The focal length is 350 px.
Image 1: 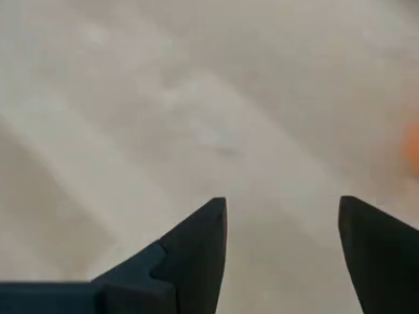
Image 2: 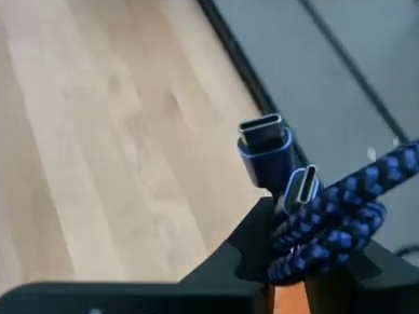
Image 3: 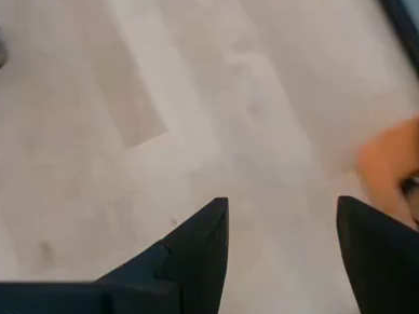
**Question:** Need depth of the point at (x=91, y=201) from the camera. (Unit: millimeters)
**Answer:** ~380 mm

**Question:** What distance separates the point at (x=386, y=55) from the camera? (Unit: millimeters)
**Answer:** ~394 mm

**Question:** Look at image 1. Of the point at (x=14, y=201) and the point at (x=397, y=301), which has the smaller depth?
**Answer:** the point at (x=397, y=301)

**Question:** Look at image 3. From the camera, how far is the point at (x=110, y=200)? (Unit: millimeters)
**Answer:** ~380 mm

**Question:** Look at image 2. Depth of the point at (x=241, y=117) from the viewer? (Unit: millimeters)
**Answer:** ~506 mm

